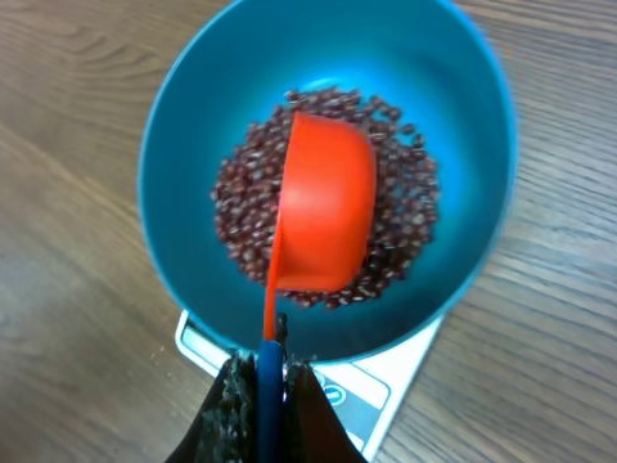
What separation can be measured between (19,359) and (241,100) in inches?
13.13

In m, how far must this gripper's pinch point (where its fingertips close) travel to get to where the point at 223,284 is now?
0.13

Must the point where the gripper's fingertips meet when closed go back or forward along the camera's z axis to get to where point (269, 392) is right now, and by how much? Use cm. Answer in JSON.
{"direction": "back", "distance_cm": 1.8}

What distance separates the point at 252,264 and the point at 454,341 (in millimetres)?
123

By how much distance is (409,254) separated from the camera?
21.2 centimetres

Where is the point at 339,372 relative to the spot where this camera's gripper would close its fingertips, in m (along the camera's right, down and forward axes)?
(0.025, 0.047, 0.149)

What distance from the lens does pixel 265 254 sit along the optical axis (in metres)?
0.22

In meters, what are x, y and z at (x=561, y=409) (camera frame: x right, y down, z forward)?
(0.130, 0.092, 0.223)

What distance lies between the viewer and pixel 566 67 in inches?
9.19

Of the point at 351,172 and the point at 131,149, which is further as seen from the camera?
the point at 131,149

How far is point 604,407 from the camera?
21.7 centimetres

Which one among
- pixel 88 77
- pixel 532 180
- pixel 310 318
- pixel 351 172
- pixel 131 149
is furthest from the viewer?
pixel 88 77

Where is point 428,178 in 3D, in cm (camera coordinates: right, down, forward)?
(5.9, -2.7, 21.1)

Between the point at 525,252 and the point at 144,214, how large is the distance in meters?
0.20

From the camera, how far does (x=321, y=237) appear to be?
15.5 cm

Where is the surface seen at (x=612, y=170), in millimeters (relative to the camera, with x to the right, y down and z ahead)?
(156, -31, 223)

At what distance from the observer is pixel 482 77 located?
15.7 centimetres

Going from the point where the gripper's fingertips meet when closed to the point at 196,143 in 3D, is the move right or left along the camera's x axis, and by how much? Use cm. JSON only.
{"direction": "left", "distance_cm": 5.6}

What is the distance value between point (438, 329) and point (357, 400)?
6.2cm

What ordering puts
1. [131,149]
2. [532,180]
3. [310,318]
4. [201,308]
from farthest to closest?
[131,149], [532,180], [310,318], [201,308]

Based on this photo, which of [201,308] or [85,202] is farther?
[85,202]

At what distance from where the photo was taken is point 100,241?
0.34m

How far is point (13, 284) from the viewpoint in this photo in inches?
15.07

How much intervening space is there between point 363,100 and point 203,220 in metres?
0.11

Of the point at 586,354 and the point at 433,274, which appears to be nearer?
the point at 433,274

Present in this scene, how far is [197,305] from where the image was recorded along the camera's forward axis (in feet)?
0.64

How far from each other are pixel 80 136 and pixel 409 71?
301 millimetres
